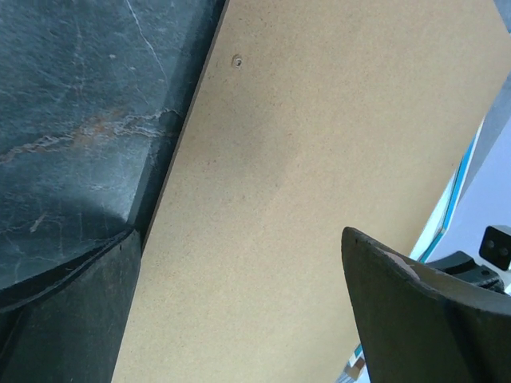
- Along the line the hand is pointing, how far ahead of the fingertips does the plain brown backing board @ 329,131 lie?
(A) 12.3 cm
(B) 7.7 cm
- B
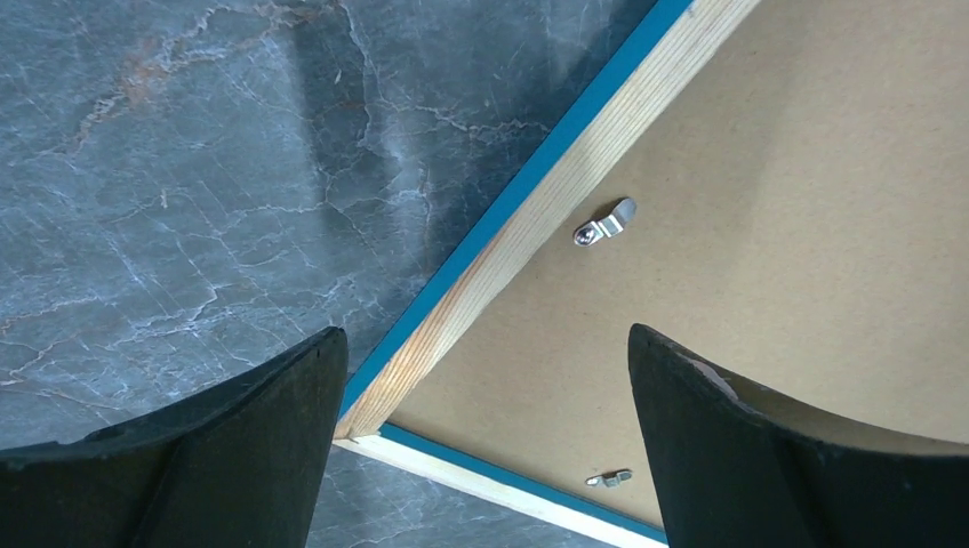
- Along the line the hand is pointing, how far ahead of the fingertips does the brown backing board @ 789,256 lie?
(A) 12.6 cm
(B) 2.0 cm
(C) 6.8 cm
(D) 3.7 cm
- D
